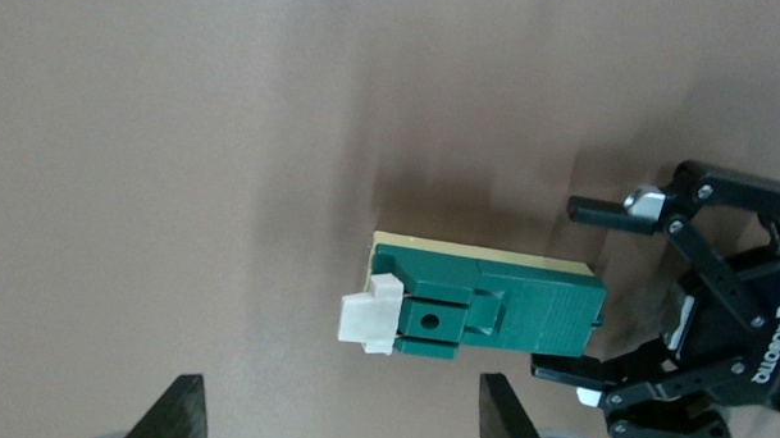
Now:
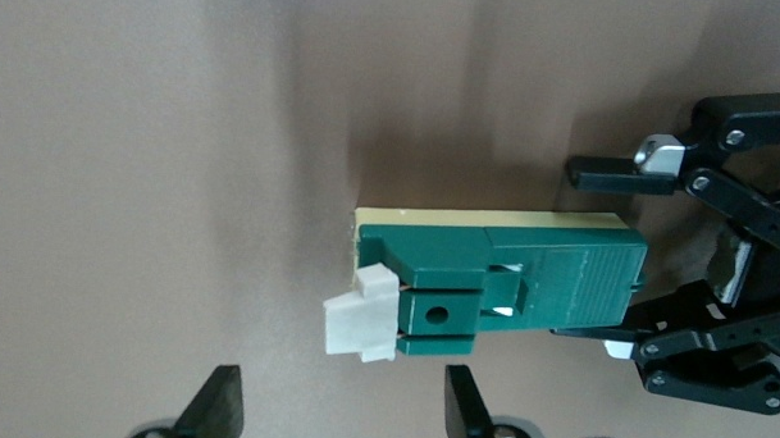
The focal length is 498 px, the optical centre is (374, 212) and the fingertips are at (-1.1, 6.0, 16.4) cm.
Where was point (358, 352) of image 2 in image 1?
[362, 342]
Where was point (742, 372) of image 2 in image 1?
[692, 420]
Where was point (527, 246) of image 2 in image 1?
[508, 277]
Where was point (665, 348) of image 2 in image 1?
[626, 399]
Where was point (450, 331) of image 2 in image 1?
[438, 337]
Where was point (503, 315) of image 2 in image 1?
[484, 334]
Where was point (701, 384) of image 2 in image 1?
[656, 431]
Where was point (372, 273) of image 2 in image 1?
[383, 279]
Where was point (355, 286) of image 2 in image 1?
[367, 289]
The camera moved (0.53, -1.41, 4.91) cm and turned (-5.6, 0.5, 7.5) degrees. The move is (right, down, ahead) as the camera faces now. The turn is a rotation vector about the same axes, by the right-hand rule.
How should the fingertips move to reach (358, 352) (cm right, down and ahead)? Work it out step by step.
In image 1: (362, 342)
Lens distortion: small
Corrected for the turn = (362, 342) rotated by (5.6, -0.5, -7.5) degrees = (372, 292)
Shift in y = 292 - 352 = -60 px
Pixels from centre = 292 - 212 = 80 px
Depth = (focal length * move down - pixels from centre * move ahead) / shift = (498 * (-1.41) - 80 * 4.91) / (-60) = (-702.18 - 392.8) / (-60) = -1094.98 / (-60) = 18.2 cm
Right of the camera = (x - centre x) * depth / focal length = (358 - 374) * 18.2 / 498 = -0.6 cm
Down from the camera = (y - centre y) * depth / focal length = (352 - 212) * 18.2 / 498 = 5.1 cm
From the fingertips = (right, down, depth) - fingertips = (-0.6, 5.1, 18.2) - (-1.1, 6.0, 16.4) = (0.5, -0.9, 1.8) cm
Would closing now pinch that exact spot? no
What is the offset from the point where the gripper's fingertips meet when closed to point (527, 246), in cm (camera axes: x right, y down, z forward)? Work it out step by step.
In image 1: (508, 277)
Lens distortion: small
Corrected for the turn = (508, 277) rotated by (5.6, -0.5, -7.5) degrees = (507, 210)
Shift in y = 210 - 246 = -36 px
Pixels from centre = 210 - 212 = -2 px
Depth = (focal length * move down - pixels from centre * move ahead) / shift = (498 * (-1.41) - (-2) * 4.91) / (-36) = (-702.18 - (-9.82)) / (-36) = -692.36 / (-36) = 19.2 cm
Right of the camera = (x - centre x) * depth / focal length = (527 - 374) * 19.2 / 498 = 5.9 cm
Down from the camera = (y - centre y) * depth / focal length = (246 - 212) * 19.2 / 498 = 1.3 cm
From the fingertips = (right, down, depth) - fingertips = (5.9, 1.3, 19.2) - (-1.1, 6.0, 16.4) = (7.0, -4.7, 2.8) cm
Would closing now pinch that exact spot? no
